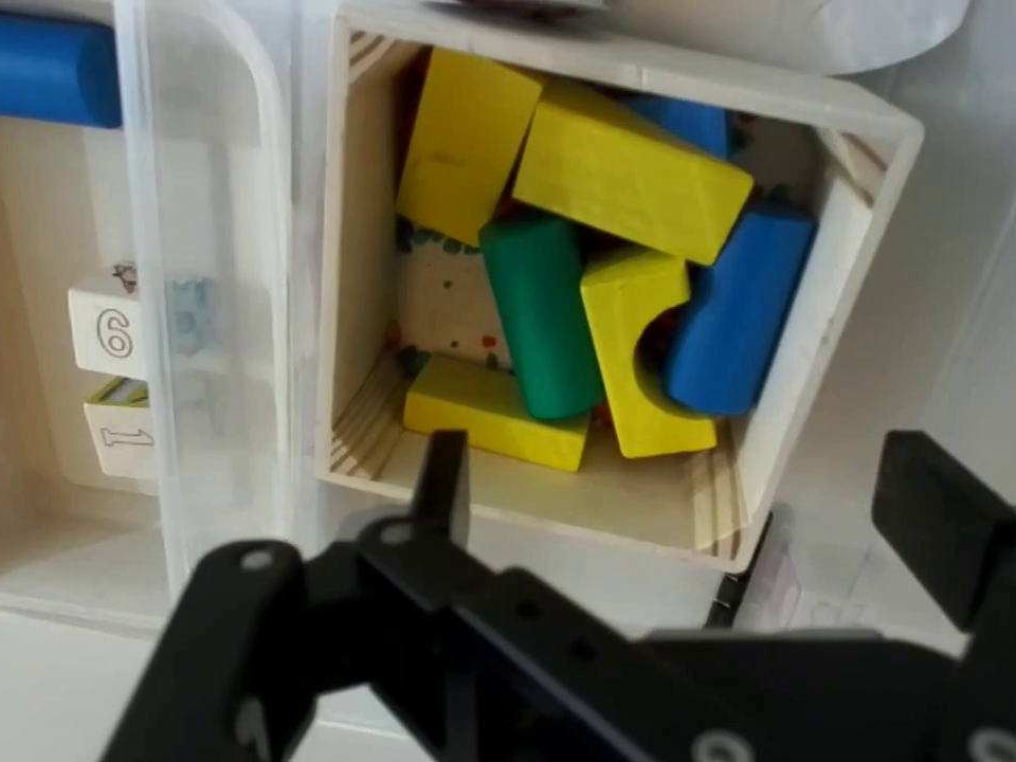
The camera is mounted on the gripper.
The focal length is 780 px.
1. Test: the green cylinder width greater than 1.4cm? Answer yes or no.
yes
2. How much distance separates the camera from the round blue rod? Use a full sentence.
From the viewpoint of this photo, the round blue rod is 22.4cm away.
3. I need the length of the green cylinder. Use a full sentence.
In the real world, the longest dimension of the green cylinder is about 6.4cm.
